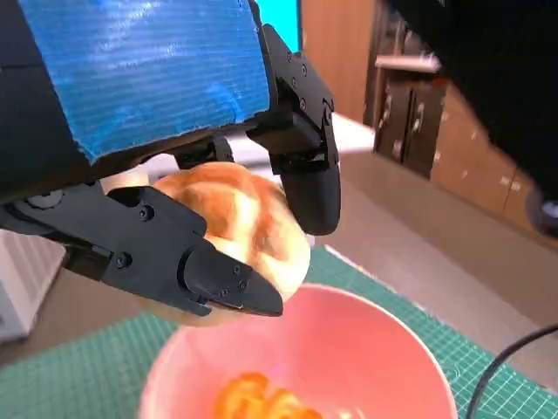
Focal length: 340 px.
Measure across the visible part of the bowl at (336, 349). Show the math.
Real span ≈ 18.9 cm
Edges: (161, 351), (428, 351)
Apparent span = 428 - 161 = 267 px
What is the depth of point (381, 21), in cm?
290.1
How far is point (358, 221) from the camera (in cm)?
204.8
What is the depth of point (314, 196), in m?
0.16
